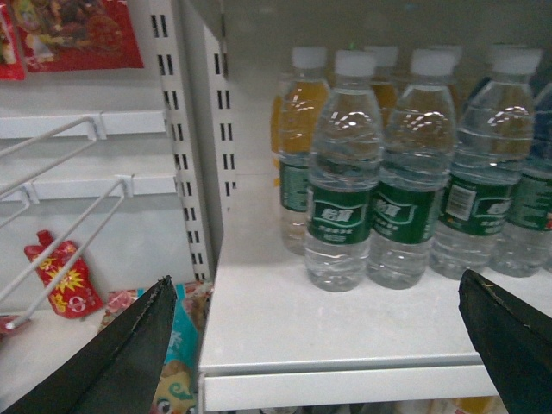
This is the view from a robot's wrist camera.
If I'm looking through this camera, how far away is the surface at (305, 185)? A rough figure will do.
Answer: Around 361 mm
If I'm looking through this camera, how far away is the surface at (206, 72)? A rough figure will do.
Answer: Around 519 mm
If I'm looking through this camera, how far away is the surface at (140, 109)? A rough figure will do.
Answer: Around 506 mm
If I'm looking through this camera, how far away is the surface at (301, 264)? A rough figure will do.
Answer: Around 399 mm
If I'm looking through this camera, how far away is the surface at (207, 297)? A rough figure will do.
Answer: Around 636 mm
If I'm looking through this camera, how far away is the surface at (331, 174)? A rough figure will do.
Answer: Around 296 mm
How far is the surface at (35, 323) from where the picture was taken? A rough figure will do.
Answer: Around 639 mm
